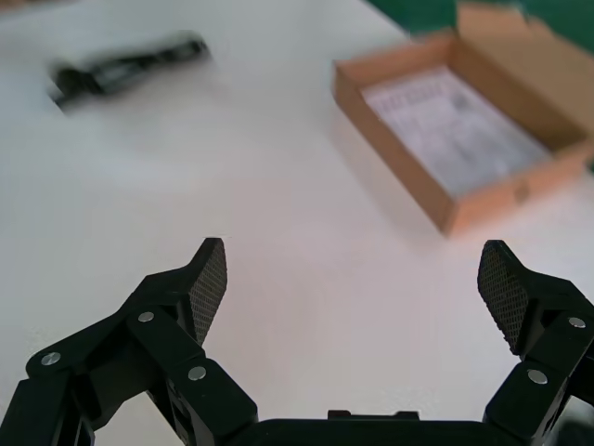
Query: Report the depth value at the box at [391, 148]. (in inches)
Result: 18.3 in
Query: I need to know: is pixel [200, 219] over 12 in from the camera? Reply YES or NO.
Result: YES
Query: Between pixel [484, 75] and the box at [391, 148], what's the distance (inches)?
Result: 7.0 in
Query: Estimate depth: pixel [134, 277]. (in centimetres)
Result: 39.3 cm
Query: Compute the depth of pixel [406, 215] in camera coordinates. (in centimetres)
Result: 43.7 cm
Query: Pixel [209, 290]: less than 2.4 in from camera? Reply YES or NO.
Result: NO
